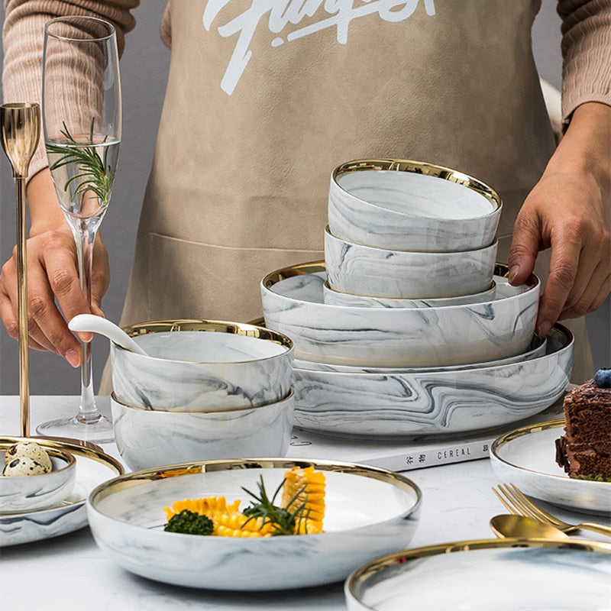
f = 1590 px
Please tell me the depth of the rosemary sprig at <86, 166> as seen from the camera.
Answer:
Somewhere near 940 millimeters.
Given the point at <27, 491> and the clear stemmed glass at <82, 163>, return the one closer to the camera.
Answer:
Closer: the point at <27, 491>
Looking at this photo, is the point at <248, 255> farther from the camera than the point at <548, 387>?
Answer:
Yes.
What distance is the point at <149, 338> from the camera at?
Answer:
886 millimeters from the camera.
